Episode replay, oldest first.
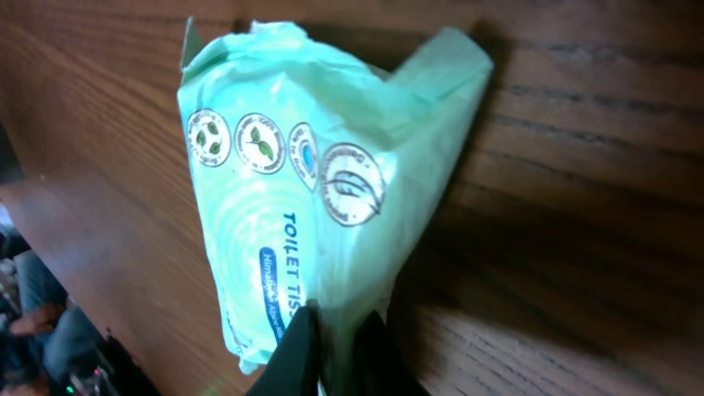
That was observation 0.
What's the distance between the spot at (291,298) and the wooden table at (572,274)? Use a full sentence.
In the real scene, the spot at (291,298) and the wooden table at (572,274) are separated by 66 millimeters, point to point.
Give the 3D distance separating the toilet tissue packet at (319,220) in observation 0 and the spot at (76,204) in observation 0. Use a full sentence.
The direct distance between the toilet tissue packet at (319,220) in observation 0 and the spot at (76,204) in observation 0 works out to 310 millimeters.
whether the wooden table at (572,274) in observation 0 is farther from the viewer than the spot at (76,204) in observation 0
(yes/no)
no
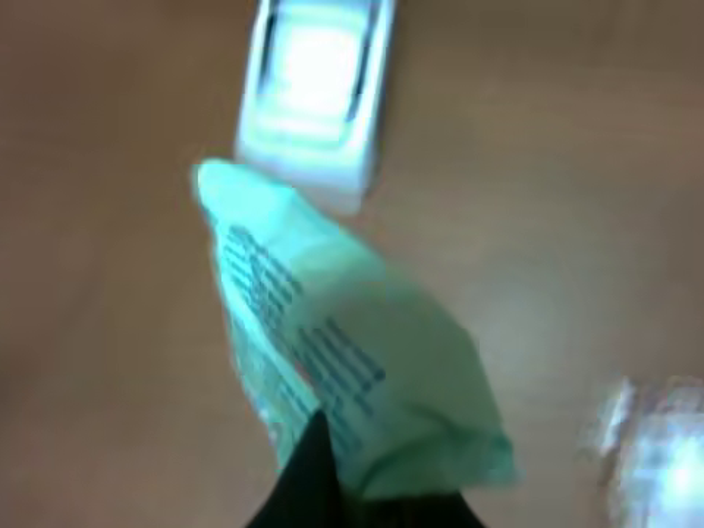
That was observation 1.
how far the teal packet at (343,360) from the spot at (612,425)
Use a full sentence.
The segment joining the teal packet at (343,360) and the spot at (612,425) has a length of 298 millimeters.
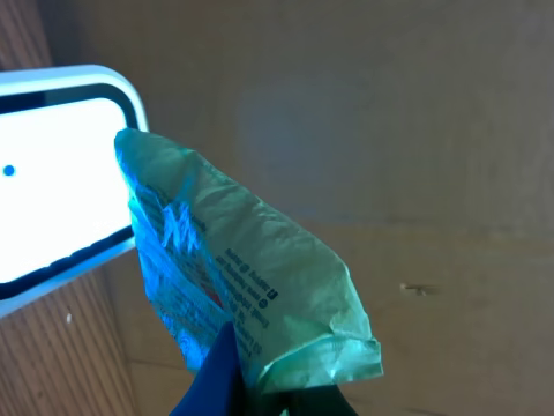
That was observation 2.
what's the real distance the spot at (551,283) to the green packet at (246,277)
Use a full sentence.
The spot at (551,283) and the green packet at (246,277) sit about 203 millimeters from each other.
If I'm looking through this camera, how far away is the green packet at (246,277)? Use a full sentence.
From the lens, the green packet at (246,277) is about 81 millimeters away.
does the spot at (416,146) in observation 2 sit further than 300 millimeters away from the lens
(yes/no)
no
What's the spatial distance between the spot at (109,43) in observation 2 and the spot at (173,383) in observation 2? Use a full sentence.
The 3D distance between the spot at (109,43) in observation 2 and the spot at (173,383) in observation 2 comes to 271 millimeters.
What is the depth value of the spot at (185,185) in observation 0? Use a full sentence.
The spot at (185,185) in observation 0 is at a depth of 159 millimeters.
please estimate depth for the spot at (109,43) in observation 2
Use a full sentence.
From the lens, the spot at (109,43) in observation 2 is about 245 millimeters away.
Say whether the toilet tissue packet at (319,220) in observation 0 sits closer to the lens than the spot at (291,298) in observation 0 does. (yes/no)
yes
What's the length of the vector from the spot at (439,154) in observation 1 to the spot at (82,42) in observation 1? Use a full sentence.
The vector from the spot at (439,154) in observation 1 to the spot at (82,42) in observation 1 has a length of 337 millimeters.
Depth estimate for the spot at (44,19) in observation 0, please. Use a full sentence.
The camera sees the spot at (44,19) in observation 0 at a depth of 186 millimeters.
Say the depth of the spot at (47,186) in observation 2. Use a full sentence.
From the lens, the spot at (47,186) in observation 2 is about 154 millimeters away.
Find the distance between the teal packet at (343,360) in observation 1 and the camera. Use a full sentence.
Looking through the camera, the teal packet at (343,360) in observation 1 is about 83 millimeters away.
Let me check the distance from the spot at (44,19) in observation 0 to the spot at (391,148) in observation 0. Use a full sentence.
The distance of the spot at (44,19) in observation 0 from the spot at (391,148) in observation 0 is about 224 millimeters.
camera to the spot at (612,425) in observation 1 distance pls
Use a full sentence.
Relative to the camera, the spot at (612,425) in observation 1 sits at a depth of 306 millimeters.
